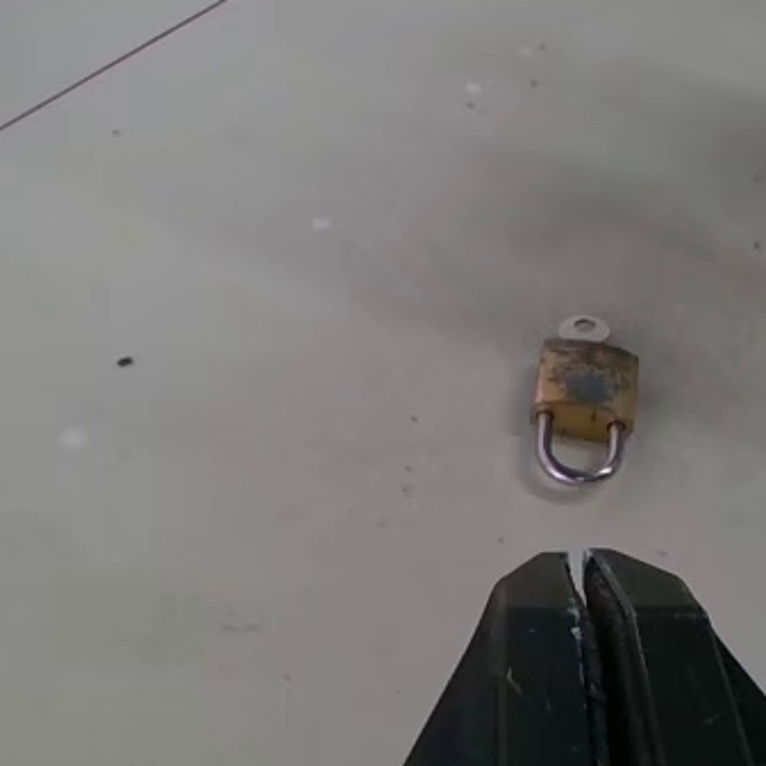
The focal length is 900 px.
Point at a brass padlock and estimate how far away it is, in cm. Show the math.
Pixel: (587, 394)
Edge pixels: (532, 404), (633, 421)
Span in pixels = sqrt((633 - 532)^2 + (421 - 404)^2) = 102 px
Real span: about 2.2 cm
Depth = focal length * real span / span in pixels = 900 * 2.2 / 102 = 19.4 cm
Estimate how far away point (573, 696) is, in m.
0.070
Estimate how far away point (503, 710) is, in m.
0.069
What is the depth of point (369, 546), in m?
0.176
